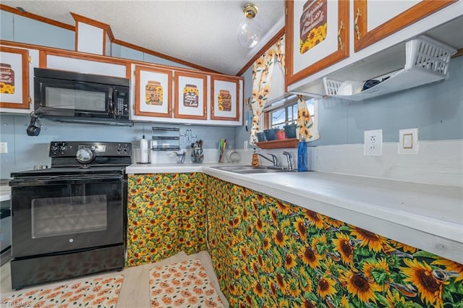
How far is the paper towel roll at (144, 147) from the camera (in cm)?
235.0
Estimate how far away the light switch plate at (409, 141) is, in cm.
86.9
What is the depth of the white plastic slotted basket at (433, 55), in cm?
68.9
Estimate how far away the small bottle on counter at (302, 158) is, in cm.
140.5
